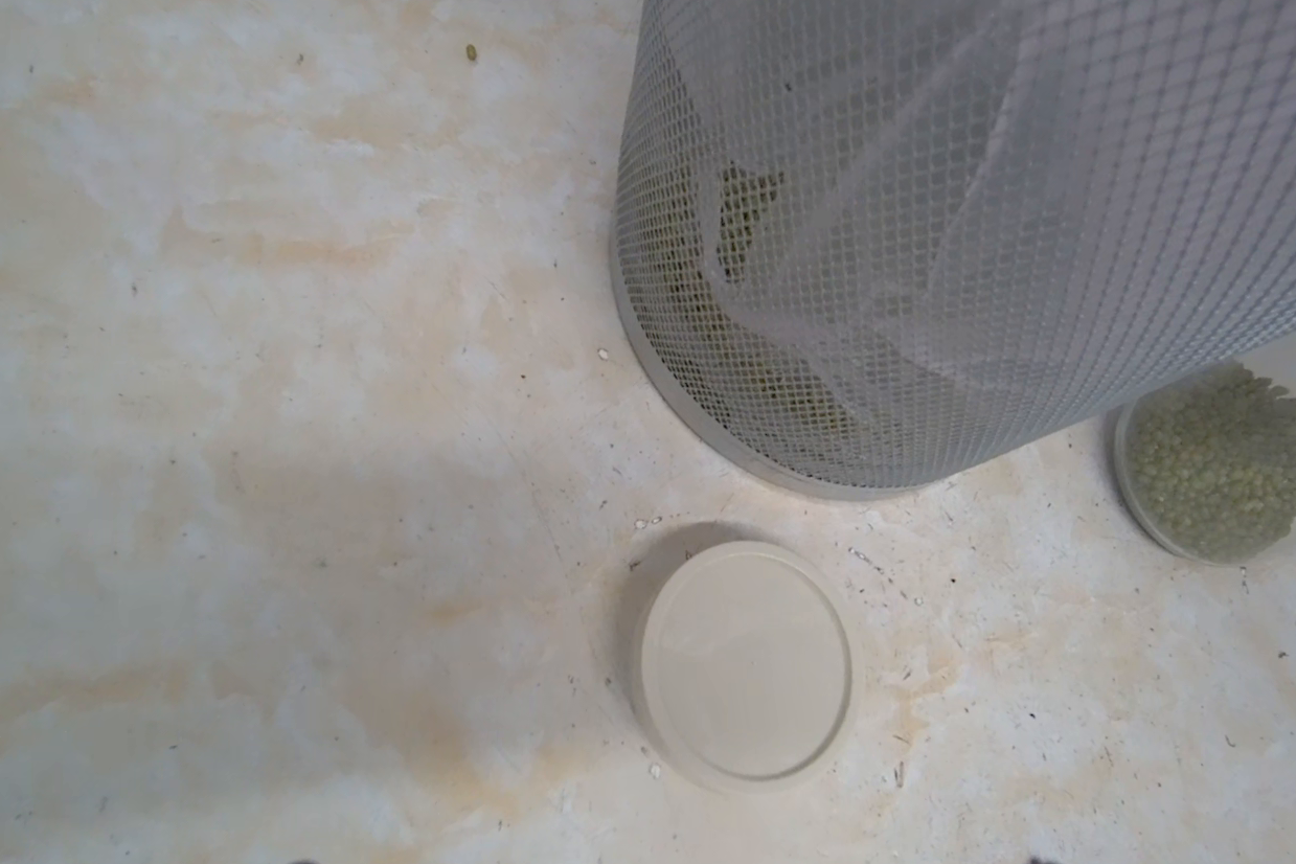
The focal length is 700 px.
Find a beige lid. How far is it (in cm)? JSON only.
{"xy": [745, 665], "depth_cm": 24.1}
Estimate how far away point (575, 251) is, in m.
0.281
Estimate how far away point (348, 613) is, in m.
0.225
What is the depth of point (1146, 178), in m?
0.112
